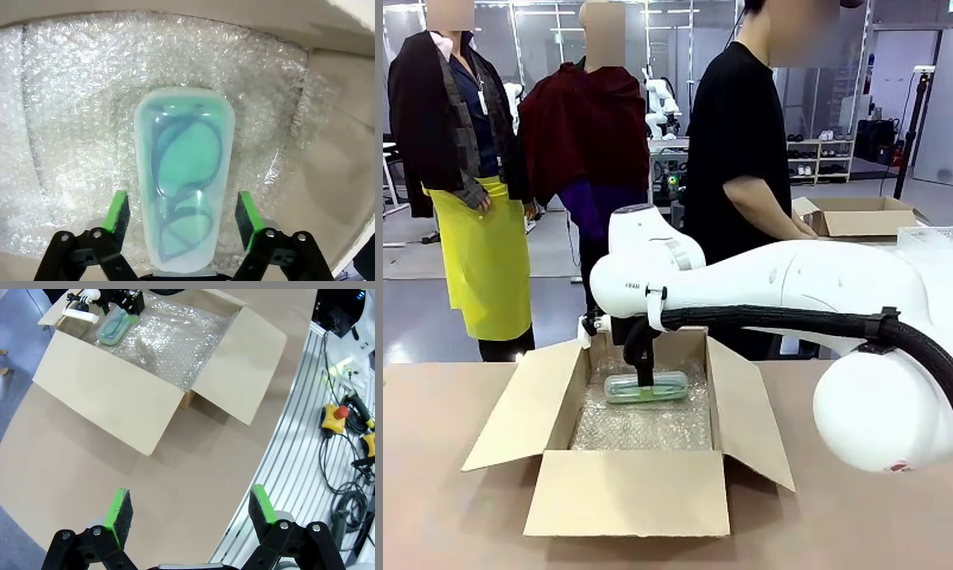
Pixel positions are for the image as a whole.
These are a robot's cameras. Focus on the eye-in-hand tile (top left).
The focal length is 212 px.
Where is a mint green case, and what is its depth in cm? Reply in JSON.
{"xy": [184, 176], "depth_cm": 13.8}
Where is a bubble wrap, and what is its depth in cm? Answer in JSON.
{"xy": [71, 105], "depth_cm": 13.5}
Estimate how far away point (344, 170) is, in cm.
10.3
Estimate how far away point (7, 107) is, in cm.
12.8
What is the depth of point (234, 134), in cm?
14.9
